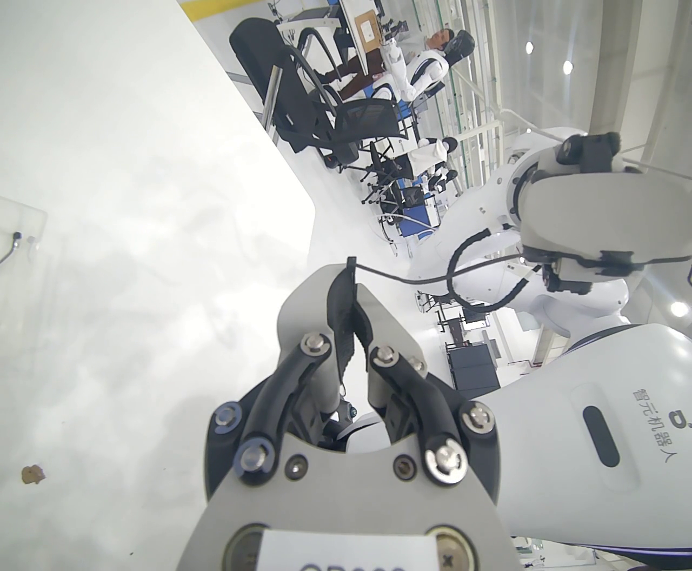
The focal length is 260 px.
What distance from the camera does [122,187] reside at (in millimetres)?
239

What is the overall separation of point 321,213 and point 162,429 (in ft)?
8.418

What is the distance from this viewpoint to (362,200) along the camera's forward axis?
3990mm

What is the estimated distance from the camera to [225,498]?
0.056m

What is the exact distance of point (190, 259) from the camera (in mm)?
291

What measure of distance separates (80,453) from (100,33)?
40.1cm

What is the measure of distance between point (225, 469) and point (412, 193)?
4605mm

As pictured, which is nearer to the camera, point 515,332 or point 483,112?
point 483,112

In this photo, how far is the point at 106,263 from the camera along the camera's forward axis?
0.699 ft

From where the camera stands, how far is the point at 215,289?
31.3 cm

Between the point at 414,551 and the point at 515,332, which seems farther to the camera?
the point at 515,332

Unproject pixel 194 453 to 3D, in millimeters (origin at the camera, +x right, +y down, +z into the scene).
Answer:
(-151, 162, 238)

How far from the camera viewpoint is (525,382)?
410 mm

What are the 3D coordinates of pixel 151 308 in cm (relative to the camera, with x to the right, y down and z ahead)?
(-19.1, 2.2, 23.9)

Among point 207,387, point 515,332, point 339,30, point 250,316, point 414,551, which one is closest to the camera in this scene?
point 414,551

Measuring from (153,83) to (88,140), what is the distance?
137 mm

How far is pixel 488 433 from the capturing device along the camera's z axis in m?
0.069

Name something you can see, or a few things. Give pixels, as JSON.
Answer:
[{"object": "strap", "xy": [401, 281]}, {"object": "small brown crumb", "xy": [32, 475]}]
